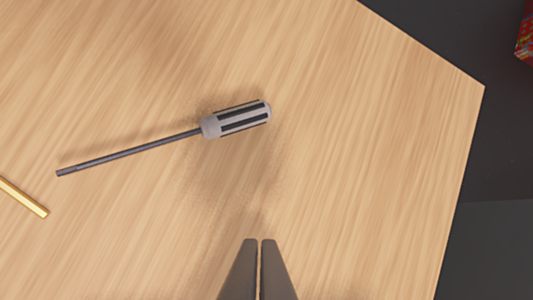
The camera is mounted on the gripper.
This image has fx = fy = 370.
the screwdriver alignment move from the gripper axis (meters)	0.032 left; 0.027 up
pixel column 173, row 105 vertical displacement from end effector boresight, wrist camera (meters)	0.038 up
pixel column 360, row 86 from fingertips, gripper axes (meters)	0.071 right; 0.041 up; 0.152 forward
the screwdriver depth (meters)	0.212
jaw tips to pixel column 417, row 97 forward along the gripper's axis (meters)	0.166
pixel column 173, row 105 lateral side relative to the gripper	left
